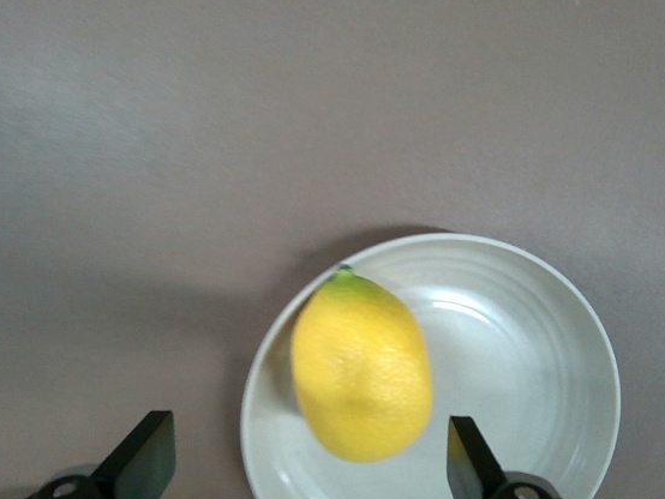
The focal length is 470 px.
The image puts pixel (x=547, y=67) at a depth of 243 millimeters.
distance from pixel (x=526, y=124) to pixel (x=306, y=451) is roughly 210 millimeters
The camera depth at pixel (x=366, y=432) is 187 millimeters.
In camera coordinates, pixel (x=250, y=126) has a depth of 236 millimeters.
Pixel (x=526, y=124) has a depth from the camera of 245 millimeters.
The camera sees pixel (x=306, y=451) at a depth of 246 millimeters.
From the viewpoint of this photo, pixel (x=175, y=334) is 246 millimeters away.
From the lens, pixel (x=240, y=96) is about 234 millimeters away.
